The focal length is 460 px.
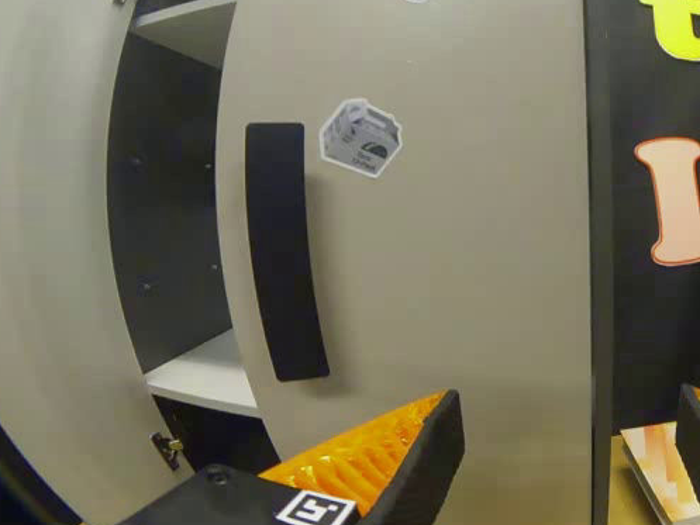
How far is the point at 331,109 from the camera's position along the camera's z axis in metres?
0.315

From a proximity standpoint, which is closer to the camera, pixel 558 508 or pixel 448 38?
pixel 448 38

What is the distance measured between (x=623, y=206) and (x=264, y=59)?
731mm

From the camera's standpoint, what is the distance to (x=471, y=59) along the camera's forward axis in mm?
289

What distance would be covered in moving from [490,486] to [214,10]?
2.066ft

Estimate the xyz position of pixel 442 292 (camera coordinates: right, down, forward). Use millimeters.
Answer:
(71, 26, 334)

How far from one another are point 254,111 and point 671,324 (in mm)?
893

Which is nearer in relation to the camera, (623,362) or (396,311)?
(396,311)

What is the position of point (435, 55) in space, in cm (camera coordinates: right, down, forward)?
(5.3, -17.3, 29.3)

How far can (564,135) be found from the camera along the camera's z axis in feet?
0.947

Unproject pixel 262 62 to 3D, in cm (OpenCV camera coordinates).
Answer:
(-8.5, -16.6, 31.7)

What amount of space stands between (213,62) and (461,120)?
1.665 ft

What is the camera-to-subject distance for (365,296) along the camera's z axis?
0.344m

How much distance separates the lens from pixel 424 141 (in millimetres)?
310

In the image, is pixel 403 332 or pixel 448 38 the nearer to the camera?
pixel 448 38

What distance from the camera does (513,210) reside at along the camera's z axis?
31.0cm

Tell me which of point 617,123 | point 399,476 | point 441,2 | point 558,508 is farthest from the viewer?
point 617,123

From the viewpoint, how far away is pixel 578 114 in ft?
0.925

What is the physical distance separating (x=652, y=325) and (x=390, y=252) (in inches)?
28.55

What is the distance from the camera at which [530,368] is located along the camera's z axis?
33.7 cm

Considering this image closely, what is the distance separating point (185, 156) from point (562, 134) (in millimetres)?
563

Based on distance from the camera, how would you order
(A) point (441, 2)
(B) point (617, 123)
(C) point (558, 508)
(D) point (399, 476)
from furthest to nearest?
(B) point (617, 123) > (C) point (558, 508) > (A) point (441, 2) > (D) point (399, 476)

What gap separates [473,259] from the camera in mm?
324
